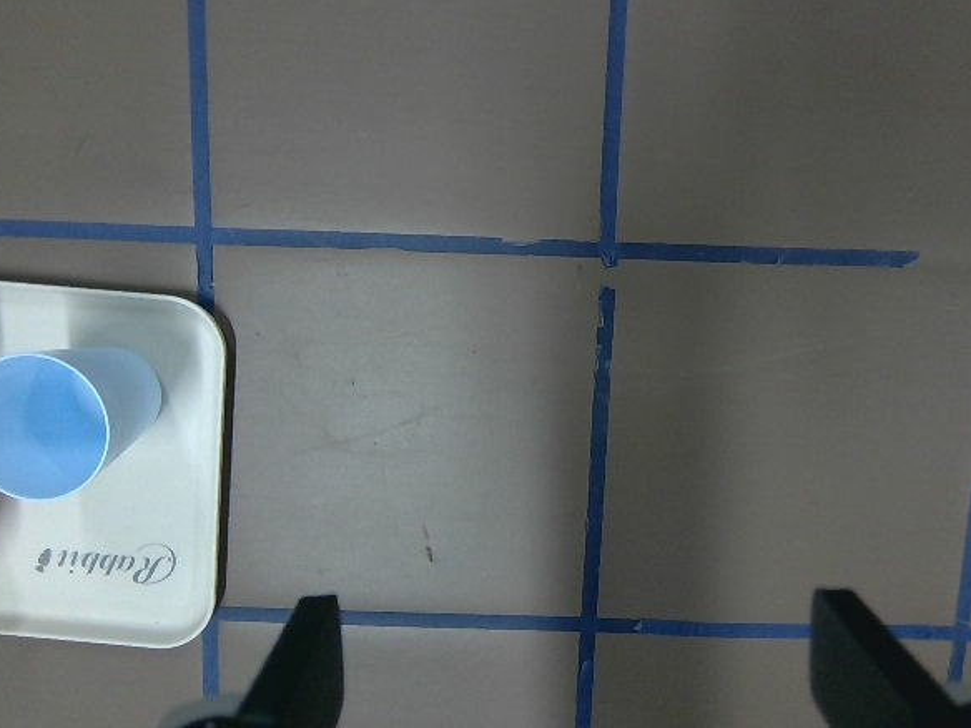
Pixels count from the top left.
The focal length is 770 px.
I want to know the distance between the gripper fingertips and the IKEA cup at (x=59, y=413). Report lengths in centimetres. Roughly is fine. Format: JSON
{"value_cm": 40}
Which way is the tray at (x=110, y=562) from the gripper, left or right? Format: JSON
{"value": "left"}
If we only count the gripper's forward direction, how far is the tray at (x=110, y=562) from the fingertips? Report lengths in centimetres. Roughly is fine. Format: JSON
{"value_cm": 31}
